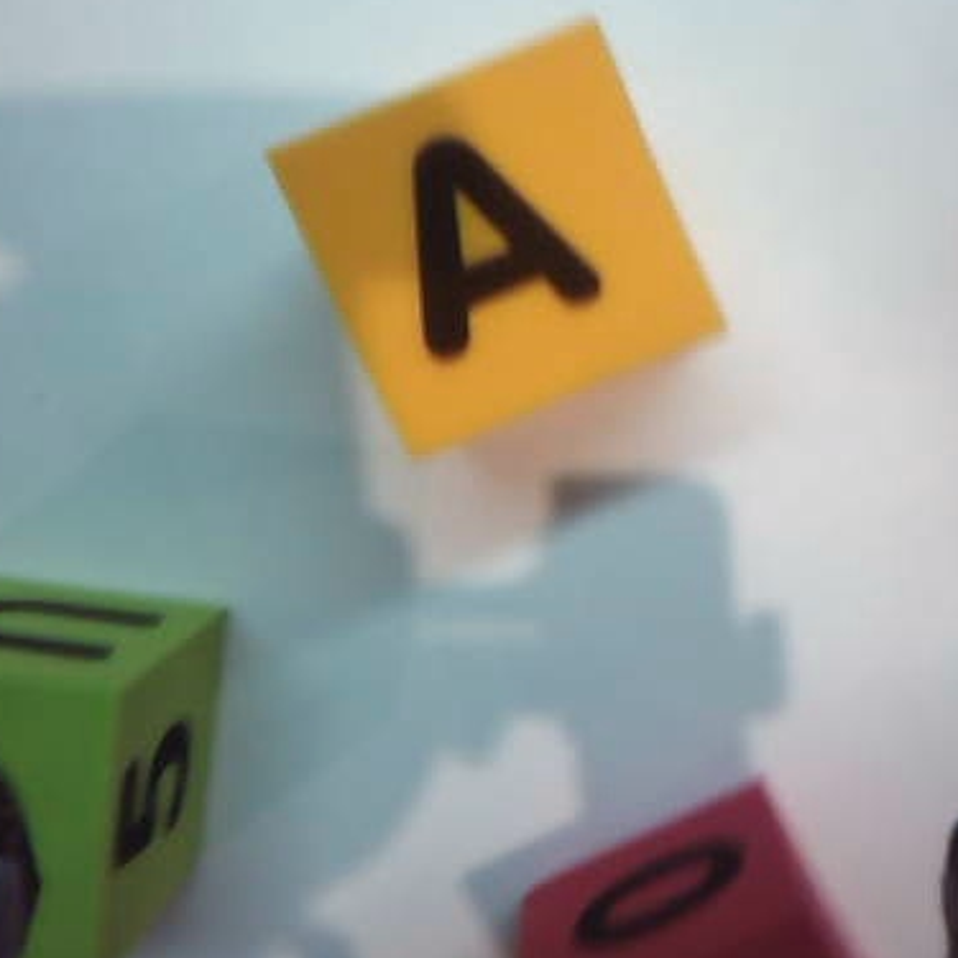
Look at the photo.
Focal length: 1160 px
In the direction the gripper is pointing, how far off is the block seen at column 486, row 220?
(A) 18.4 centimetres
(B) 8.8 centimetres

(B)

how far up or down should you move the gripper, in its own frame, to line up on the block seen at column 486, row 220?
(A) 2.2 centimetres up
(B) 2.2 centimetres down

(A)

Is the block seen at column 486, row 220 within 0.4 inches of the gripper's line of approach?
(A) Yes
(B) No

(B)

